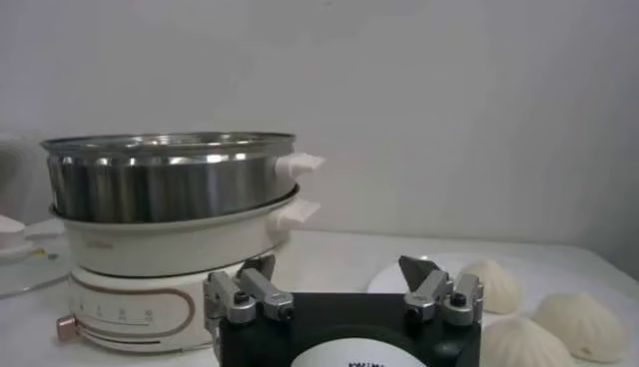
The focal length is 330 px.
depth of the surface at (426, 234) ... 68.1 cm.
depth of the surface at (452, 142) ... 64.1 cm.
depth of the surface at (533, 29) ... 57.2 cm.
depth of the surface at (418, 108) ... 64.2 cm.
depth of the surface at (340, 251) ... 61.4 cm.
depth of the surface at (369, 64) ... 64.5 cm.
